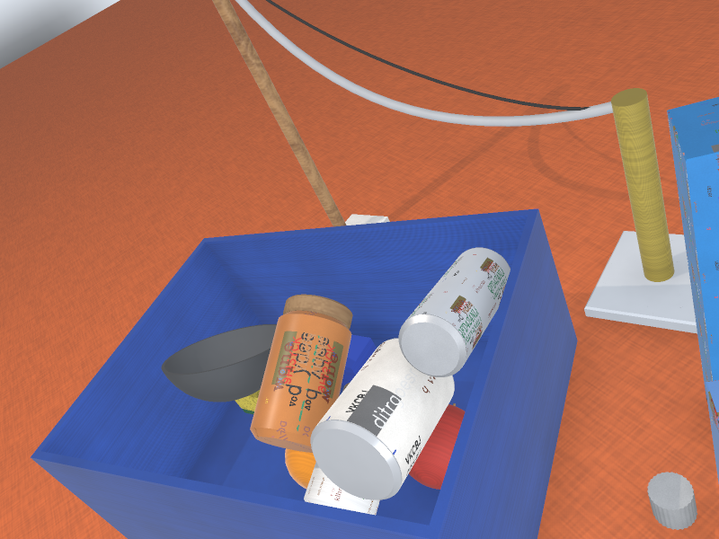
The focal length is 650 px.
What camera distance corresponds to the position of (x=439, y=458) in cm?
53.4

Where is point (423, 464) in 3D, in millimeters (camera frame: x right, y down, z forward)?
(54, 163, 540)

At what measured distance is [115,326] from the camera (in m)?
1.045

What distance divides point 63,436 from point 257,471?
197mm

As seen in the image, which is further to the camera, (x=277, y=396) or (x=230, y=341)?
(x=230, y=341)

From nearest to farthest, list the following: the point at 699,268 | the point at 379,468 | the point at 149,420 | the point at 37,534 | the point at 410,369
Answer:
the point at 699,268 < the point at 379,468 < the point at 410,369 < the point at 149,420 < the point at 37,534

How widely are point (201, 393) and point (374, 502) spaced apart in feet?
0.610

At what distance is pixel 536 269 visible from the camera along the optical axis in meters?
0.542

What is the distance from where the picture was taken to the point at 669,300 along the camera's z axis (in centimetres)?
62.3

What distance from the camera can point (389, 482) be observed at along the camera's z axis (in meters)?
0.449

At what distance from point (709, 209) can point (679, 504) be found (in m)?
0.230

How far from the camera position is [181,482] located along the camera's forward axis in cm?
47.9

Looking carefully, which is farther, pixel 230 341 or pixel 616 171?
pixel 616 171

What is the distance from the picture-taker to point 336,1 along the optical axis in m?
2.027

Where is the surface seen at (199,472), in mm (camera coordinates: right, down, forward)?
(-178, 226, 719)

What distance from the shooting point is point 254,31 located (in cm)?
215.4

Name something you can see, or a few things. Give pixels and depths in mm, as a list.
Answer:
- can (379,424): 446 mm
- cap (672,500): 470 mm
- jar (302,371): 525 mm
- bowl (220,356): 687 mm

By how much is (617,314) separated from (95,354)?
764mm
